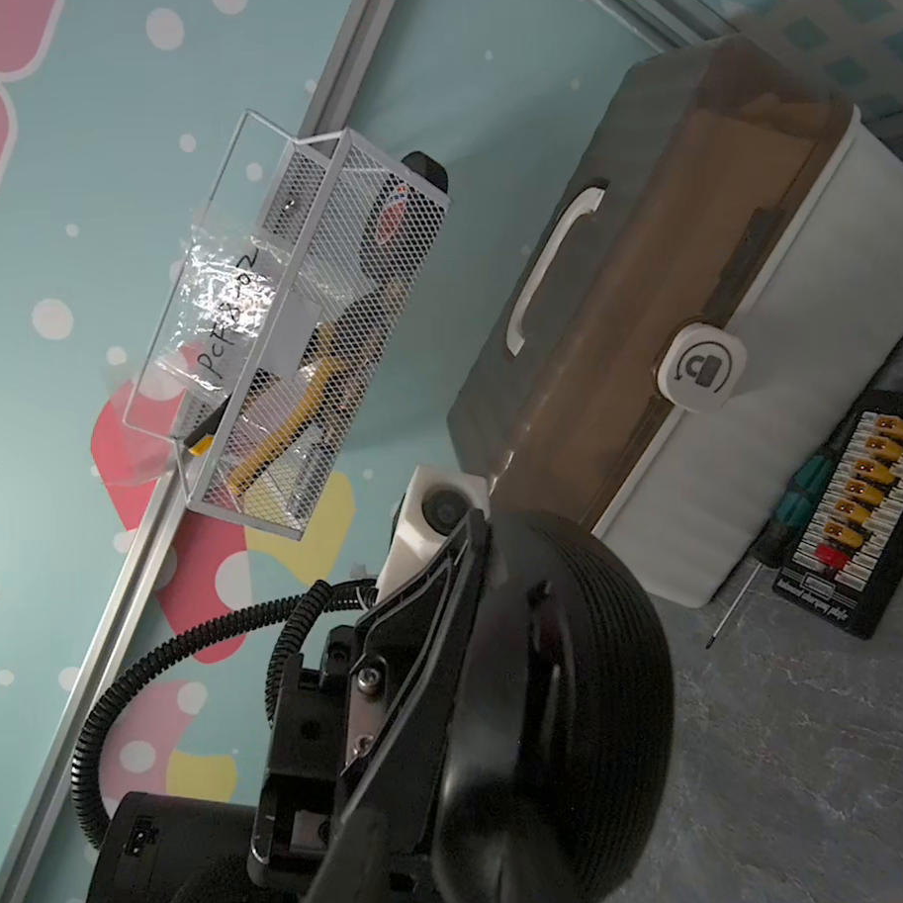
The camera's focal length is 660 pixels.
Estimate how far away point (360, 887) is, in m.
0.077
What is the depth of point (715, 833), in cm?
44.8
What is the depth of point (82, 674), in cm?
58.6
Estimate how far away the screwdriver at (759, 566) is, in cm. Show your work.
Physical size ≈ 16.0 cm
Opposite edges: (711, 646), (830, 450)
Size in pixels = √((830 - 711)² + (646 - 450)²) = 229 px
Depth = focal length × physical size / size in pixels = 660 × 16.0 / 229 = 46.1 cm
